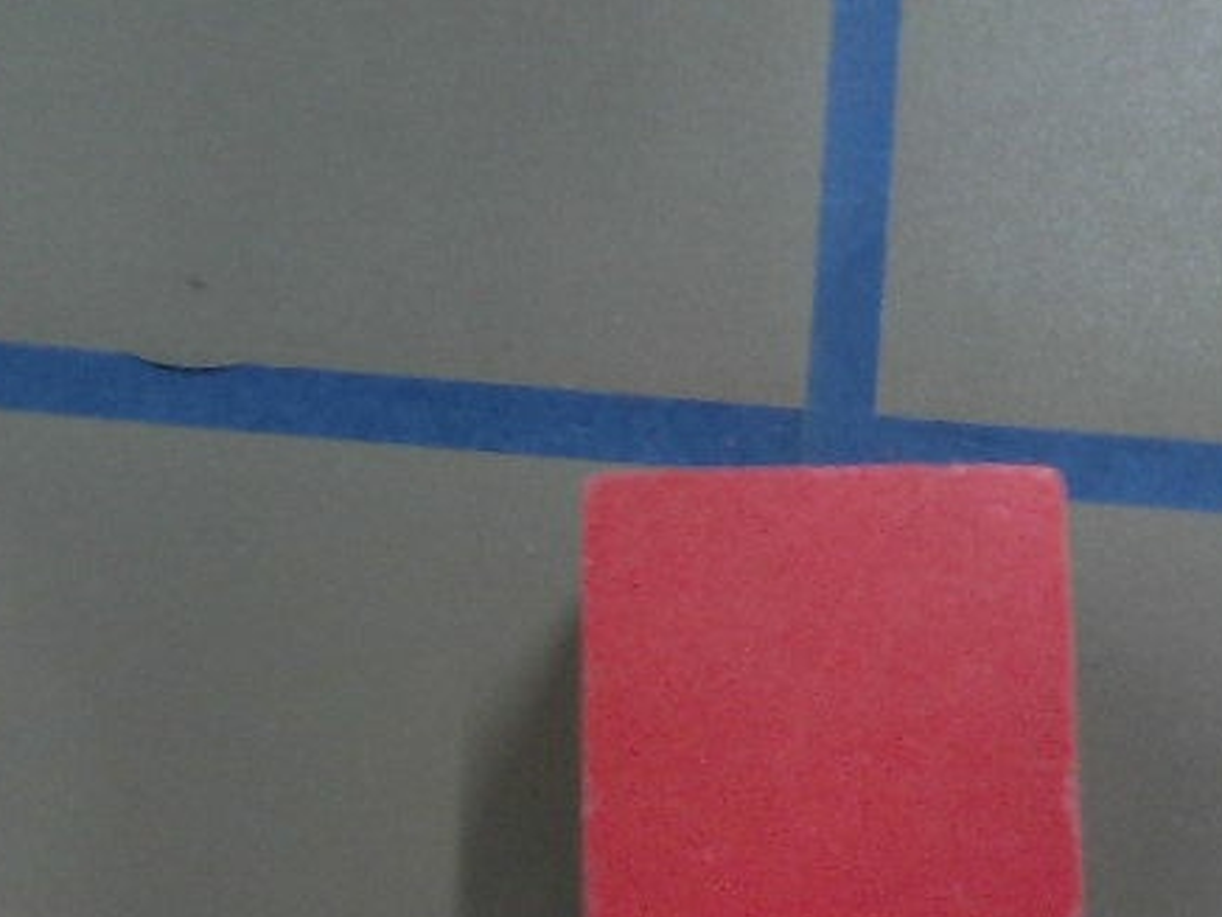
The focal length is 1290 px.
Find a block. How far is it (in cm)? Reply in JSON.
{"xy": [831, 680], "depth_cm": 13.3}
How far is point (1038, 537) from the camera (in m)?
0.13
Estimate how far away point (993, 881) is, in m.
0.13
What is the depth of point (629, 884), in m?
0.13
